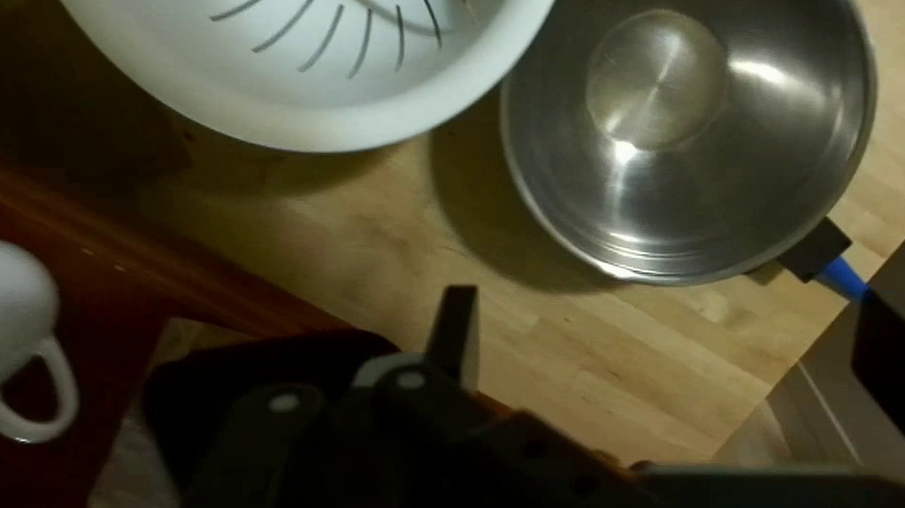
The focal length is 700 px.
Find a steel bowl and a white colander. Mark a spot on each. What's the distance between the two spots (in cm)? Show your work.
Steel bowl: pixel (690, 91), depth: about 50.7 cm
White colander: pixel (319, 51), depth: about 45.2 cm
Difference across the image: about 25.1 cm
Depth difference = 50.7 - 45.2 = 5.5 cm
Distance = sqrt(difference across the image^2 + depth difference^2) = sqrt(25.1^2 + 5.5^2) = 25.7 cm
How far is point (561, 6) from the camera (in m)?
0.439
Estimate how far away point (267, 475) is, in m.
0.092
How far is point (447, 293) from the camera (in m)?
0.151
